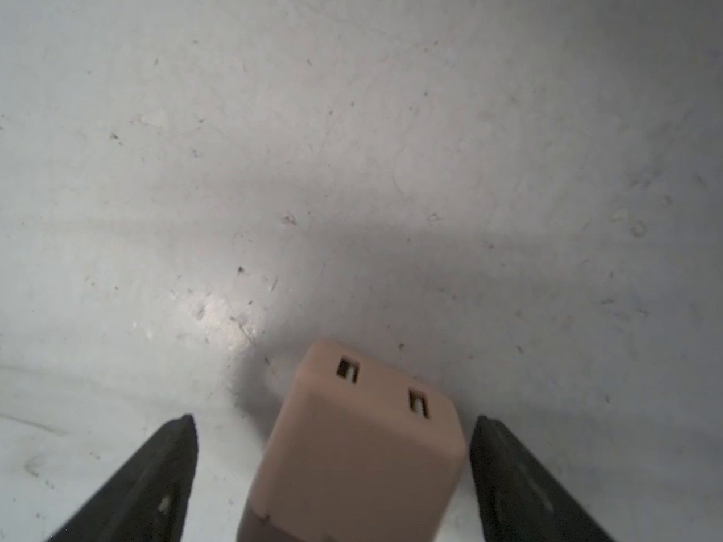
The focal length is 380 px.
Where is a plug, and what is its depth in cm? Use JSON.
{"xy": [365, 454], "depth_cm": 8.1}
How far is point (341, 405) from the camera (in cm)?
8.1
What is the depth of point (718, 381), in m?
0.090
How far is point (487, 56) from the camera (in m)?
0.092
